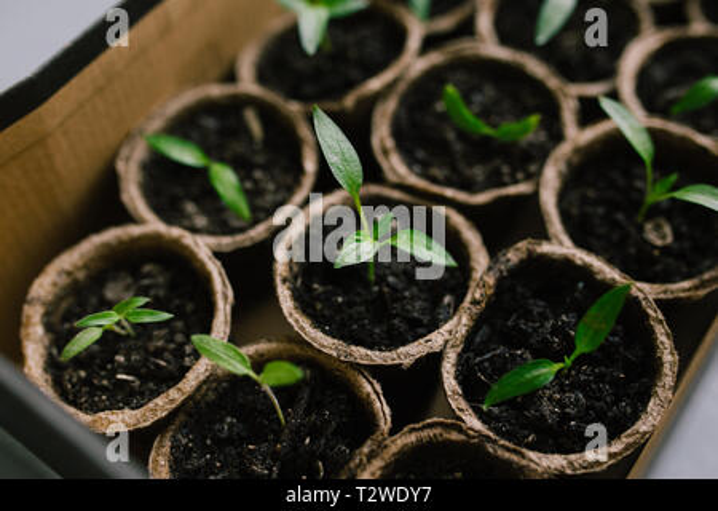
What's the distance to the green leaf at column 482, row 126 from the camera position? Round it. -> approx. 16 in
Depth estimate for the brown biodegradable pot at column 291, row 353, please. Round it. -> approx. 15 in
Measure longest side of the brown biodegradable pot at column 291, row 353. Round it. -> approx. 3 in
